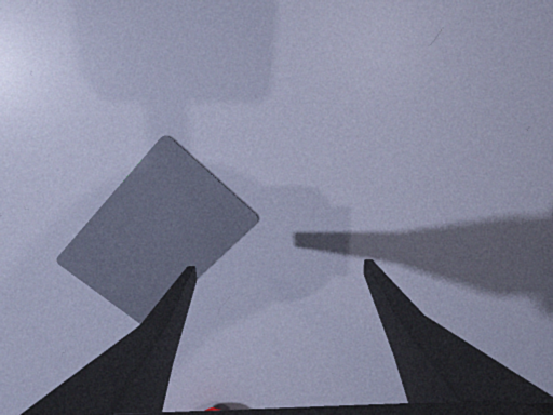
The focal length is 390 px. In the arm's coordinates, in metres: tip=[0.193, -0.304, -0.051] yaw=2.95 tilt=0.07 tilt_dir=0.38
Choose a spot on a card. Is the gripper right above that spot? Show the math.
Card: at (156, 230)
Spot straight below the gripper: (282, 229)
Offset right in the image ≈ -0.057 m
Offset up in the image ≈ 0.000 m
Image right, in the arm's axes = (cos(yaw), sin(yaw)) = (cos(2.95), sin(2.95)) = (-0.982, 0.190)
Image up, in the arm's axes = (-sin(yaw), cos(yaw)) = (-0.190, -0.982)
Move = offset right × image right + offset up × image up = -0.057 × (-0.982, 0.190) + 0.000 × (-0.190, -0.982) = (0.056, -0.011) m
Goal = tip + move = (0.193, -0.304) + (0.056, -0.011) = (0.249, -0.315) m
Length of the move = √(0.056² + (-0.011)²) = 0.057 m
Lined up (within 0.02 m)? 0.057 ≥ 0.02, so no
